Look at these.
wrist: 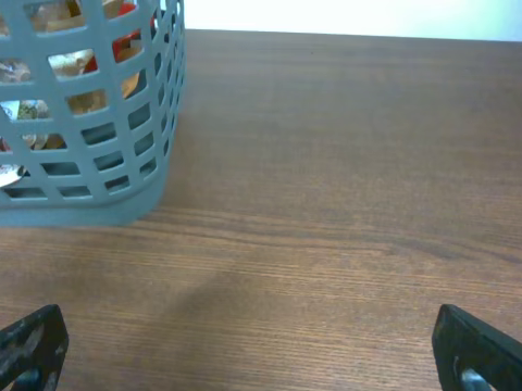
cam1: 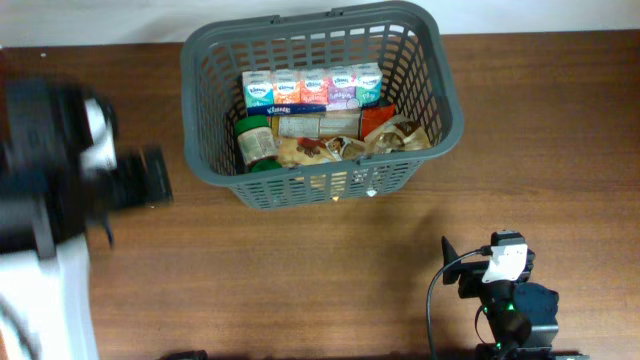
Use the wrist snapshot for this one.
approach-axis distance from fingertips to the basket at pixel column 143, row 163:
0.168 m
